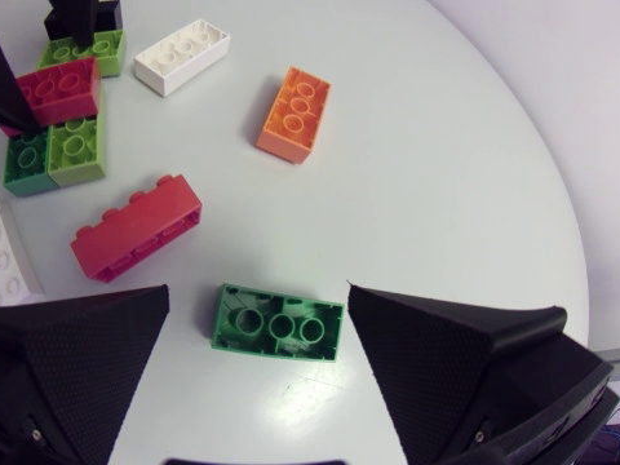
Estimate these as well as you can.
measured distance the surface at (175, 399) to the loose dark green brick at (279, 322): 2.8 in
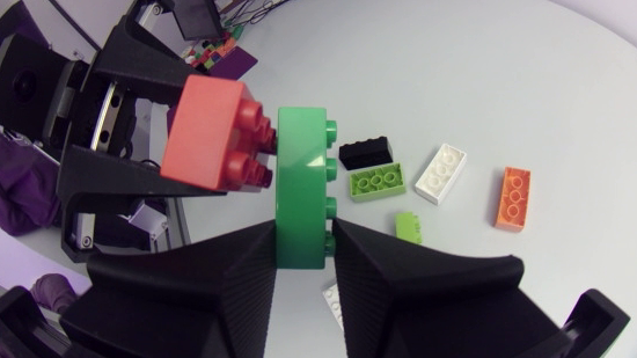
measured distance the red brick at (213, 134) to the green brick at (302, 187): 2.3 in
